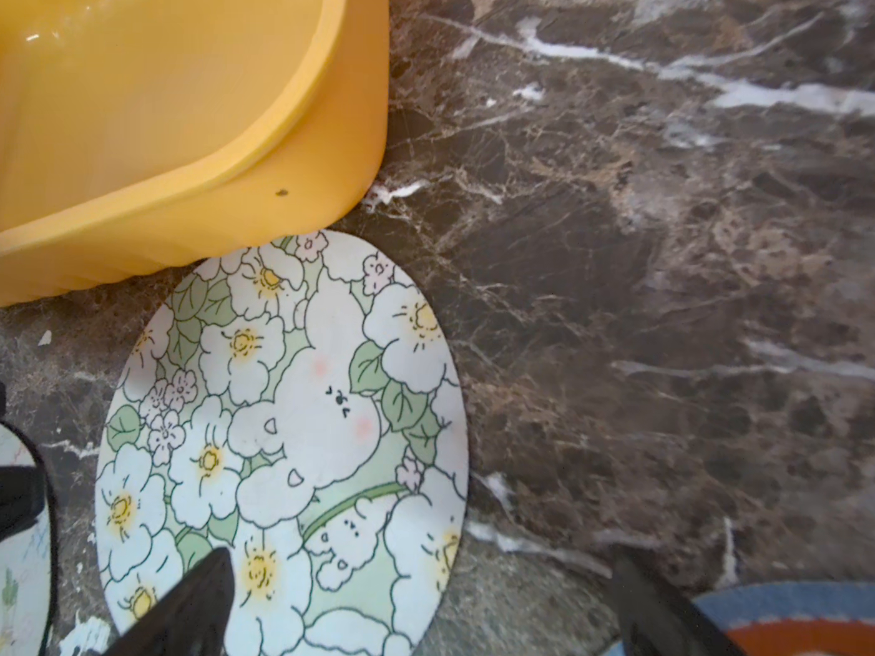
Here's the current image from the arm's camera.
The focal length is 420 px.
Euclidean distance to the white-flower coaster seen at (x=288, y=435) from fingertips: 9.3 centimetres.
claw alignment to the yellow storage box seen at (x=113, y=103): Left: 20.2 centimetres, up: 6.7 centimetres.
axial distance tip to the yellow storage box seen at (x=113, y=103): 23.1 centimetres.
